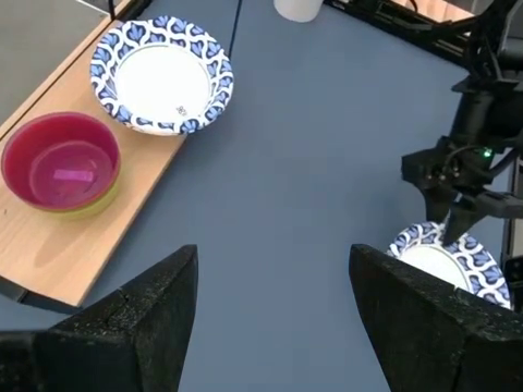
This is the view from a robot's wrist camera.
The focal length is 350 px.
The straight-line distance between the gripper tips and the red bowl located at <61, 158> is 379 millimeters.
